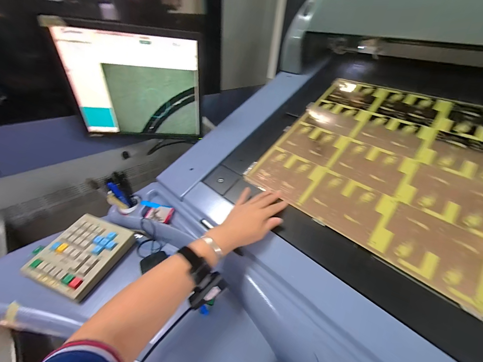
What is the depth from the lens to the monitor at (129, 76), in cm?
62.8
